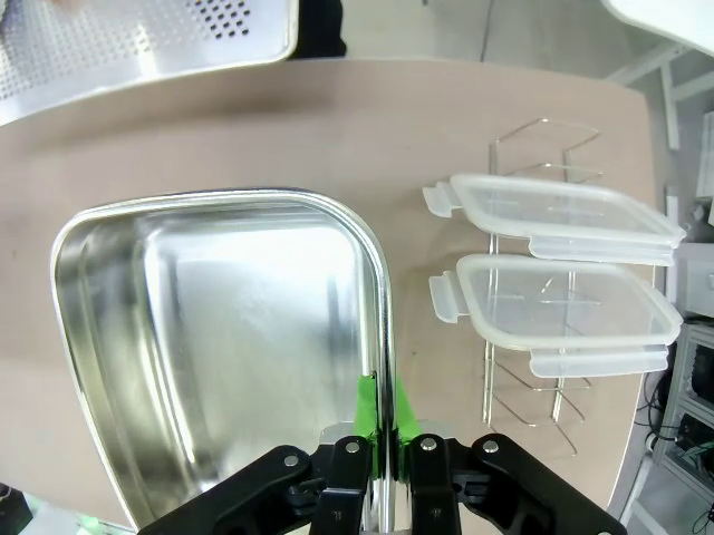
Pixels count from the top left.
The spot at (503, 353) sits 0.406 metres from the camera.
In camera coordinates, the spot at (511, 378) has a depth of 0.408 metres.
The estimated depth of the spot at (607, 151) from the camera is 0.379 metres.
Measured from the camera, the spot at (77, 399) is 0.427 metres away.
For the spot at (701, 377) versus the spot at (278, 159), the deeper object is the spot at (701, 377).
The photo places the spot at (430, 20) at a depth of 1.194 metres.
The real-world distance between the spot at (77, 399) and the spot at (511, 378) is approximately 0.538 metres.
